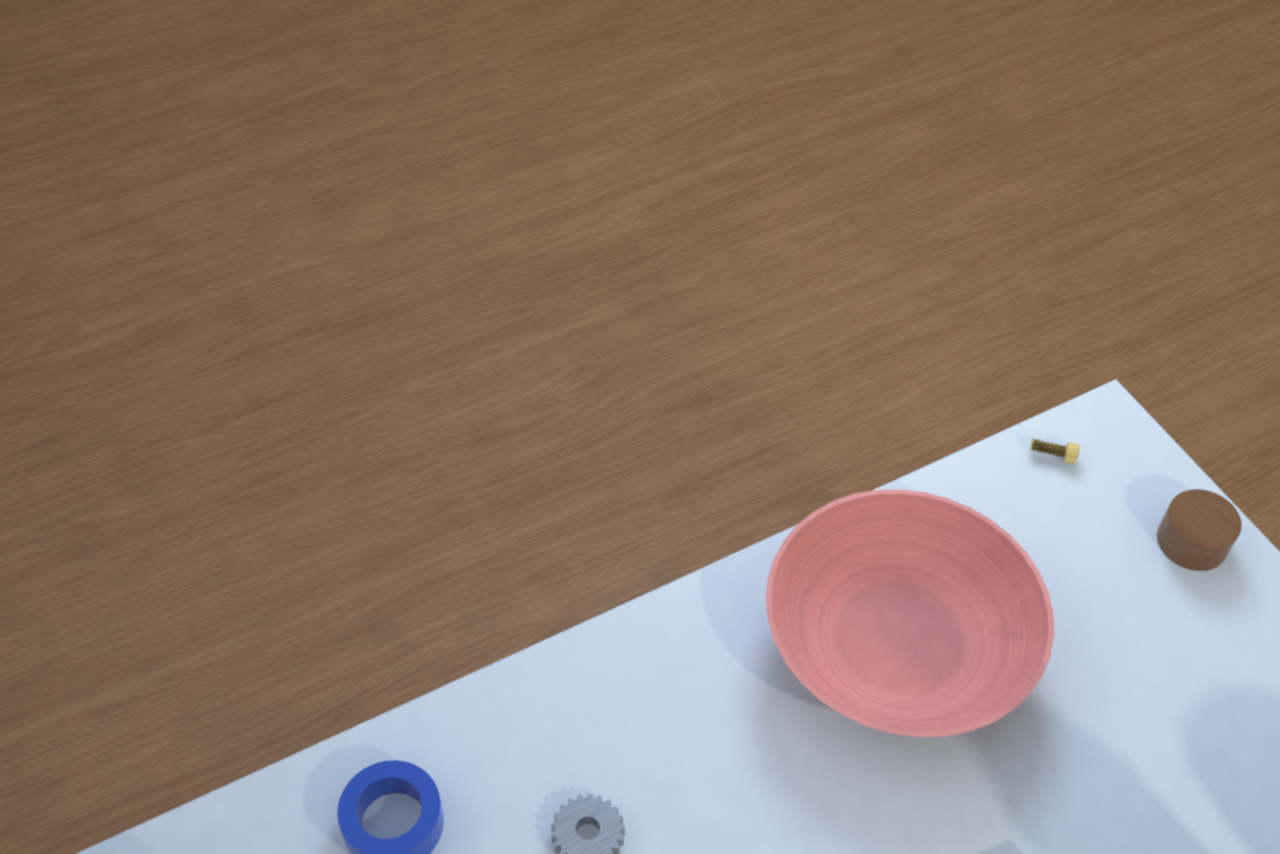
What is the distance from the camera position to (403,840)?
28.43 inches

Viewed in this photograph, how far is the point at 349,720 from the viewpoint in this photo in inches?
57.11

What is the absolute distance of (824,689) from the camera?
0.77 meters

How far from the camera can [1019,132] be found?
199.3cm

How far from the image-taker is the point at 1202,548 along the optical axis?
2.718 feet

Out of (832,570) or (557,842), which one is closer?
(557,842)

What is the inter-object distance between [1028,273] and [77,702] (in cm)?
118.2

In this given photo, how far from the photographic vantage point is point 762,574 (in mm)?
841

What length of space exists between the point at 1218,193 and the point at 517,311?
91.6 cm

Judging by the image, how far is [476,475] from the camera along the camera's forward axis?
1633 mm

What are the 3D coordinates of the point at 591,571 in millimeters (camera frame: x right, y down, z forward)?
(-51, 151, 1559)

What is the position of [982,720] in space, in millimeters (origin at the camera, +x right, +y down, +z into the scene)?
(171, 146, 746)

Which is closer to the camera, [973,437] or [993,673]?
[993,673]

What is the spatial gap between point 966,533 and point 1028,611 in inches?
2.21

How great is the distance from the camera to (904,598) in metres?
0.83

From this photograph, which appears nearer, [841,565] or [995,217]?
[841,565]

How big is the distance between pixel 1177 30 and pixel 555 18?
0.89 metres
